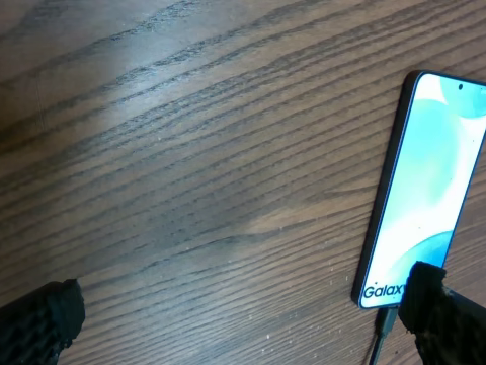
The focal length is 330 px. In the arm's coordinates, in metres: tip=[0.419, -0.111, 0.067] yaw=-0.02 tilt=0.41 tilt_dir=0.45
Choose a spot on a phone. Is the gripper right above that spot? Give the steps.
Phone: at (447, 104)
Where the gripper would land: (173, 213)
Gap right in the image ~ 0.167 m
Gap up in the image ~ 0.052 m
Image right, in the arm's axes = (cos(yaw), sin(yaw)) = (cos(-0.02), sin(-0.02)) = (1.000, -0.020)
Image up, in the arm's axes = (-sin(yaw), cos(yaw)) = (0.020, 1.000)
Move = gap right * image right + gap up * image up = 0.167 * (1.000, -0.020) + 0.052 * (0.020, 1.000) = (0.168, 0.049) m
New position = tip + move = (0.419, -0.111) + (0.168, 0.049) = (0.587, -0.062) m
Length of the move = sqrt(0.168**2 + 0.049**2) = 0.175 m
Lined up (within 0.02 m)? 0.175 >= 0.02, so no
